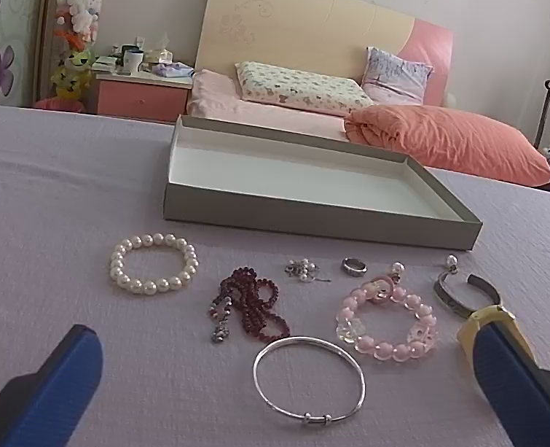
Q1. Not the pixel distance, the real one: how far is pixel [389, 157] from pixel [532, 22]?
[A] 156 centimetres
[B] 46 centimetres
[C] 85 centimetres
[D] 286 centimetres
A1. D

Q2. Not the pixel distance, the real one: how far is pixel [185, 90] from pixel [407, 357]?
[A] 384 centimetres
[B] 750 centimetres
[C] 196 centimetres
[D] 100 centimetres
A2. C

Q3. Not the pixel distance, the real one: how far is pixel [524, 146] from pixel [78, 138]?
[A] 154 centimetres
[B] 244 centimetres
[C] 97 centimetres
[D] 388 centimetres
A3. A

